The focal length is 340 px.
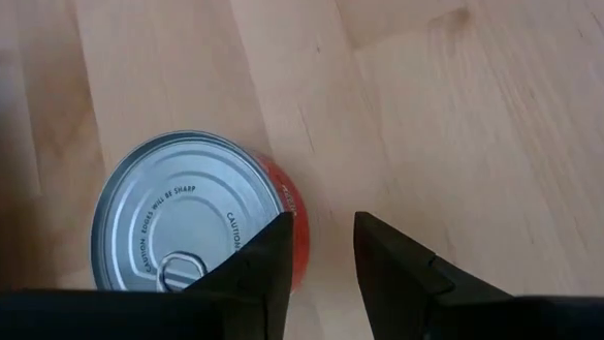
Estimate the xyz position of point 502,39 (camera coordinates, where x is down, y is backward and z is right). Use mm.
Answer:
(-49, -127, 76)

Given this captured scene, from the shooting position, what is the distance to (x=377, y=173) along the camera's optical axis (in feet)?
0.446

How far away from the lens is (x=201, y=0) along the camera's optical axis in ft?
0.543

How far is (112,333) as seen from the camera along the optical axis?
0.117 ft

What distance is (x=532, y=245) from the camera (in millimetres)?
120

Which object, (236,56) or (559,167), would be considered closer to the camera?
(559,167)

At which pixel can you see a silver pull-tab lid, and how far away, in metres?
(185, 233), 0.117 metres

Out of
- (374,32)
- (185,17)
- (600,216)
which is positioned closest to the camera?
(600,216)

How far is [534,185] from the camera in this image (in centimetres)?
12.1

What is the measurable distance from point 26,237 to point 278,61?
0.174 m

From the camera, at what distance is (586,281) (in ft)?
0.376

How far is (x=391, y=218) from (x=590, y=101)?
3.15 inches

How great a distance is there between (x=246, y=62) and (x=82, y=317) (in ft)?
0.452

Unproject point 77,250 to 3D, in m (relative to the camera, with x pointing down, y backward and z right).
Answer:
(0.043, -0.175, -0.120)

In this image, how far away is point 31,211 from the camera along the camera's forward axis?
0.187 m

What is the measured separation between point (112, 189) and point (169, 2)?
0.349 ft

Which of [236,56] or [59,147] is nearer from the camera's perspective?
[236,56]

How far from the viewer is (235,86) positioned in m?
0.156
